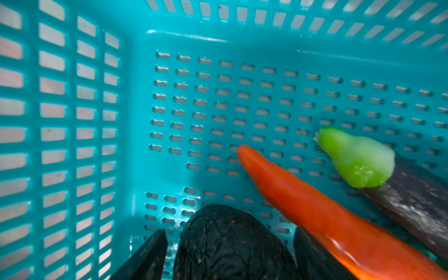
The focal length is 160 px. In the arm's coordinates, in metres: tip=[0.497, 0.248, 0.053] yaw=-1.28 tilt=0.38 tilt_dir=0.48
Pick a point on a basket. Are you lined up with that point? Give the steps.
Basket: at (218, 109)
Going straight down, the gripper lands at: (226, 236)
Gap right in the image ≈ -0.007 m
Gap up in the image ≈ 0.073 m
Image right, in the arm's axes = (cos(yaw), sin(yaw)) = (cos(-1.28), sin(-1.28)) = (0.287, -0.958)
Image up, in the arm's axes = (-sin(yaw), cos(yaw)) = (0.958, 0.287)
Move = gap right × image right + gap up × image up = -0.007 × (0.287, -0.958) + 0.073 × (0.958, 0.287) = (0.068, 0.028) m
New position = tip + move = (0.497, 0.248) + (0.068, 0.028) = (0.565, 0.276) m
Distance to move = √(0.068² + 0.028²) = 0.074 m
Lined up (within 0.02 m)? 0.074 ≥ 0.02, so no
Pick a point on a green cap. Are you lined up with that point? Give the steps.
Green cap: at (356, 158)
Going straight down, the gripper lands at: (226, 236)
Gap right in the image ≈ 0.078 m
Gap up in the image ≈ 0.044 m
Image right, in the arm's axes = (cos(yaw), sin(yaw)) = (cos(-1.28), sin(-1.28)) = (0.287, -0.958)
Image up, in the arm's axes = (-sin(yaw), cos(yaw)) = (0.958, 0.287)
Move = gap right × image right + gap up × image up = 0.078 × (0.287, -0.958) + 0.044 × (0.958, 0.287) = (0.065, -0.062) m
New position = tip + move = (0.497, 0.248) + (0.065, -0.062) = (0.562, 0.186) m
Distance to move = √(0.065² + (-0.062)²) = 0.090 m
Lined up (within 0.02 m)? 0.090 ≥ 0.02, so no
